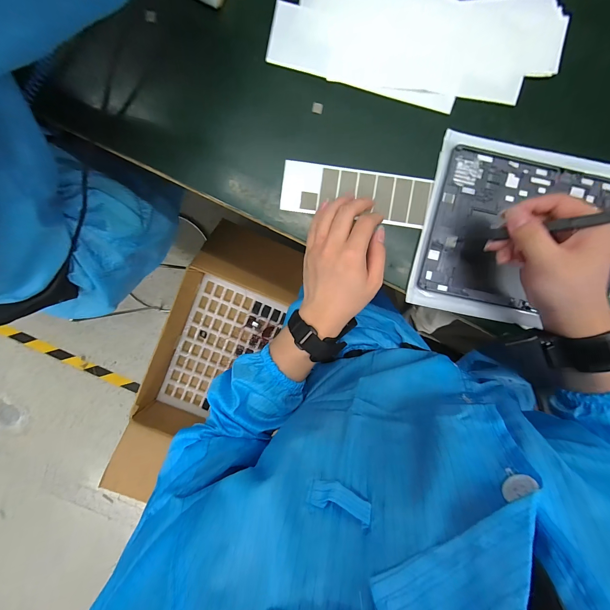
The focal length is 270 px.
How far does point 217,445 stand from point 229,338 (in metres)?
0.663

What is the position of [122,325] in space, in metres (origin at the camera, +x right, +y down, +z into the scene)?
(-0.703, 0.077, 1.040)

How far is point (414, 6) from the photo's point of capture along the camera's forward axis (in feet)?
0.994

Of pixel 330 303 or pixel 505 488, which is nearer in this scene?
pixel 505 488

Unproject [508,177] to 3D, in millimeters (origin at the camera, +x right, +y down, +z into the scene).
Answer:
(238, -149, 316)

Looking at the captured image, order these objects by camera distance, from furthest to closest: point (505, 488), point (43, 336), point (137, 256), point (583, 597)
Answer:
1. point (43, 336)
2. point (137, 256)
3. point (505, 488)
4. point (583, 597)

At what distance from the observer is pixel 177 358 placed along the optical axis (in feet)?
3.069

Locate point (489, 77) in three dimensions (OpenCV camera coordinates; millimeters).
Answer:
(211, -261, 310)

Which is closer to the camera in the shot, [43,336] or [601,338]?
[601,338]

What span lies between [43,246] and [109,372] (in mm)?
928

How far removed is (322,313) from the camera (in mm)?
286

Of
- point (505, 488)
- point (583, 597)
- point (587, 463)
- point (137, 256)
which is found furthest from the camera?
point (137, 256)

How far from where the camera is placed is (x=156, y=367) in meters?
0.839

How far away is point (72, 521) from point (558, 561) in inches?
65.20

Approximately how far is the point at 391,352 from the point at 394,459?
192 mm

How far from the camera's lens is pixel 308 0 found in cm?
29.5

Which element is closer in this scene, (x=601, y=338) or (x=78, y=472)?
(x=601, y=338)

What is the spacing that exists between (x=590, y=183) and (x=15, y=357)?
1.677m

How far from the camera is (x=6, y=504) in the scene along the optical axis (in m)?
1.097

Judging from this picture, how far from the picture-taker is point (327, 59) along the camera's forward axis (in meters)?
0.307

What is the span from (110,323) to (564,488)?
4.103ft

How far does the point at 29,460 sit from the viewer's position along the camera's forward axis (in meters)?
1.114

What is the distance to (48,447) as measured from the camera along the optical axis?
43.42 inches
